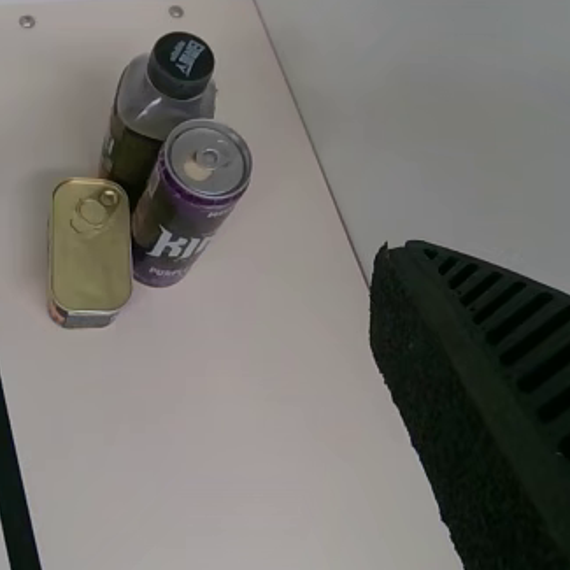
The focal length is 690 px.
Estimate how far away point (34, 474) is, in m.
0.452
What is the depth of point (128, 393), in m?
0.490
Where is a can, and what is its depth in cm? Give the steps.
Location: (204, 171)
Edges: (149, 181), (218, 226)
Size in the image = sqrt((218 - 149)^2 + (226 - 181)^2) = 82 px
True size: about 5.0 cm
Depth = focal length * true size / size in the image = 690 * 5.0 / 82 = 42.1 cm
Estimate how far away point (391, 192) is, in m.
0.539
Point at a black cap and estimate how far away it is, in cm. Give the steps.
Location: (179, 65)
Edges: (152, 55), (212, 75)
Size in the image = sqrt((212 - 152)^2 + (75 - 55)^2) = 63 px
True size: about 3.8 cm
Depth = focal length * true size / size in the image = 690 * 3.8 / 63 = 41.6 cm
